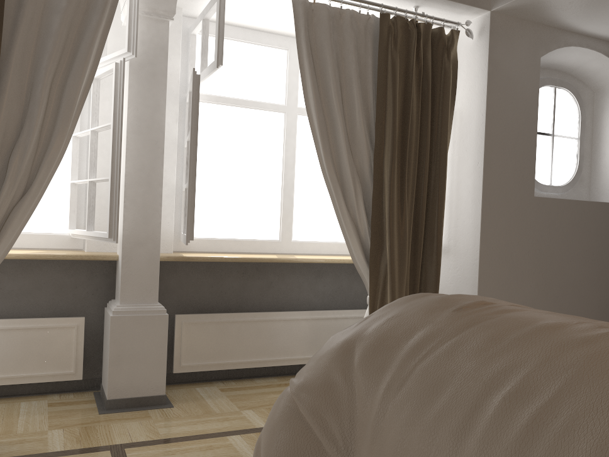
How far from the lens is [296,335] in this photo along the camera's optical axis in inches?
144

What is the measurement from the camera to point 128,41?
109 inches

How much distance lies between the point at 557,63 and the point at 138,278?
9.94ft

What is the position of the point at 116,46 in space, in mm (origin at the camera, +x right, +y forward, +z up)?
(-1097, 3251, 1064)

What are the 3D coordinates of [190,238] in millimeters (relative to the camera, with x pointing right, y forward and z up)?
(-596, 2904, -54)

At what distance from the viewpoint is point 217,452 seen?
2422 mm

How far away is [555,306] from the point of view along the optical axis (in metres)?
3.55

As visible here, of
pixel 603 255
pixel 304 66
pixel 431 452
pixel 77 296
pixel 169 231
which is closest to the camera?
pixel 431 452

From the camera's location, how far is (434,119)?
3.26 metres

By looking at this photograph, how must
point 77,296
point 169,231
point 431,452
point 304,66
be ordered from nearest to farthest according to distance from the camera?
point 431,452, point 304,66, point 77,296, point 169,231

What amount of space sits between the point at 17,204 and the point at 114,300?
866 millimetres

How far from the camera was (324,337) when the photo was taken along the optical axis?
3745 millimetres

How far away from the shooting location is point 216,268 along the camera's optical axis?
353 cm

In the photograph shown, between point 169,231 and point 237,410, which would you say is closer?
point 237,410

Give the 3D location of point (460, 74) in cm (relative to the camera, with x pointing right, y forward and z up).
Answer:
(97, 348, 96)

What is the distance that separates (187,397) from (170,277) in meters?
0.72

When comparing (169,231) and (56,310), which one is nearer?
(56,310)

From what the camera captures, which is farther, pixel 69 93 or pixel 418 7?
pixel 418 7

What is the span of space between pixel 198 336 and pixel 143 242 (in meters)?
0.74

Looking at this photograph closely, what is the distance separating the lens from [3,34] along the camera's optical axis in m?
2.37

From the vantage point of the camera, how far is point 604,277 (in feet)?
12.2

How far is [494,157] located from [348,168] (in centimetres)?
91

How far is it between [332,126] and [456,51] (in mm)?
919
